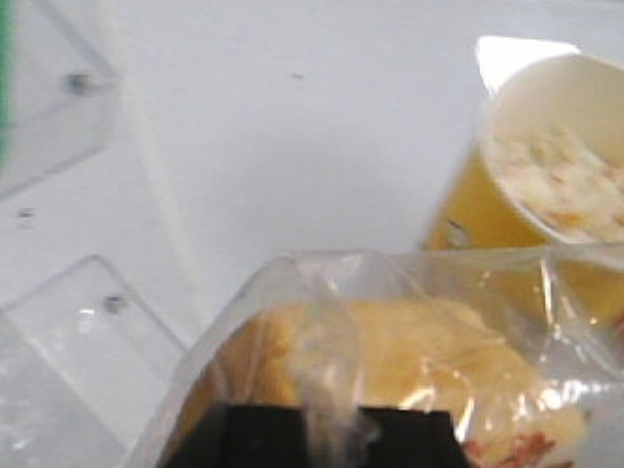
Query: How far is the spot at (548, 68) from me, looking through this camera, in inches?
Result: 16.1 inches
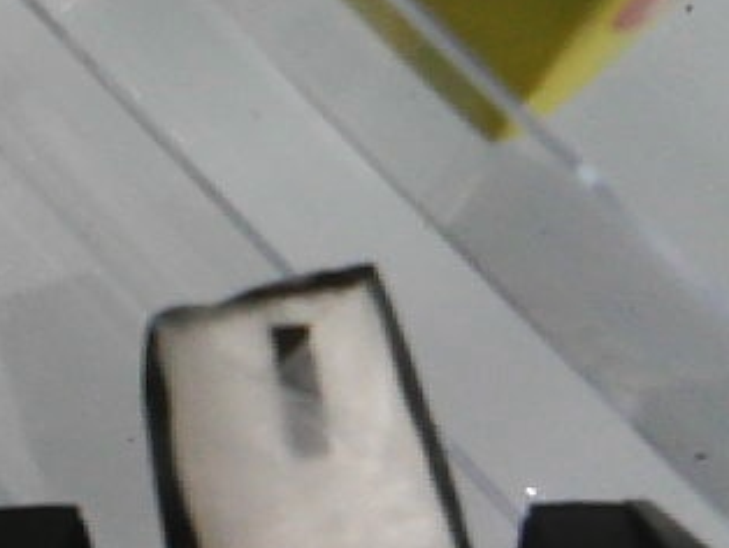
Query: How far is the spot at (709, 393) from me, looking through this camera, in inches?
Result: 10.9 inches
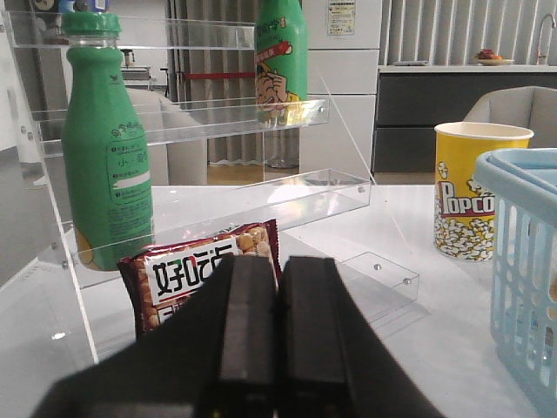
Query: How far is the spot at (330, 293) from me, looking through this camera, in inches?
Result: 3.8 inches
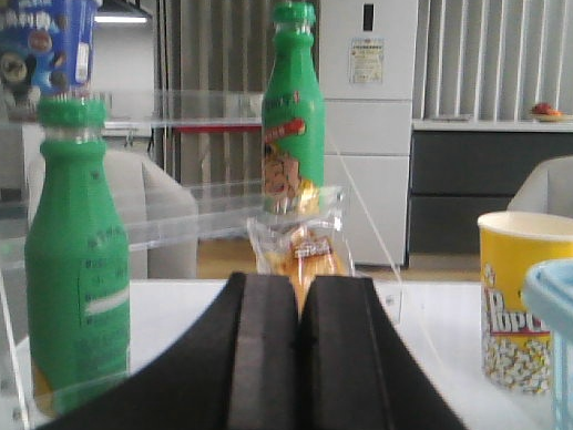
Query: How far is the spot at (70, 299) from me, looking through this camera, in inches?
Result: 14.1 inches
